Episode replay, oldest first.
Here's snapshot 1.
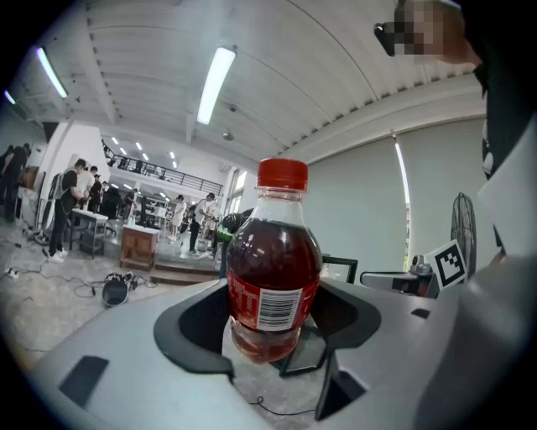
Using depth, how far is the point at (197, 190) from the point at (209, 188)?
0.49 m
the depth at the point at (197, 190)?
4.39 m
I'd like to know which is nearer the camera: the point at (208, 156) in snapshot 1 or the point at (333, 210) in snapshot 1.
the point at (333, 210) in snapshot 1
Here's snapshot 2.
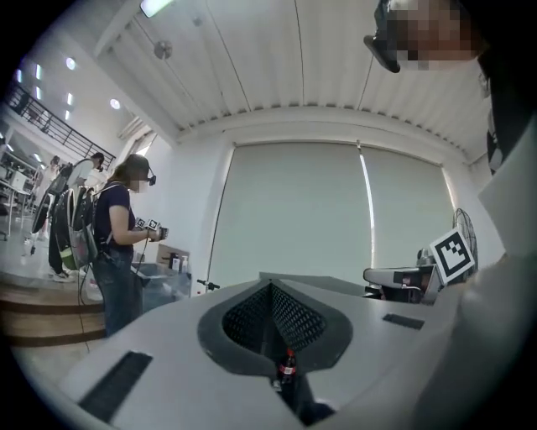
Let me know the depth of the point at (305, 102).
1.20 m
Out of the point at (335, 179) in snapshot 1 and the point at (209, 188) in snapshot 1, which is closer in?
the point at (335, 179) in snapshot 1
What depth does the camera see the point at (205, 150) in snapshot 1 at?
2.37 m
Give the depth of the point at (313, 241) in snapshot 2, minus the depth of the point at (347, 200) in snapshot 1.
-0.32 m
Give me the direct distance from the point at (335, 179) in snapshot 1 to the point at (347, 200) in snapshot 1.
0.40 m
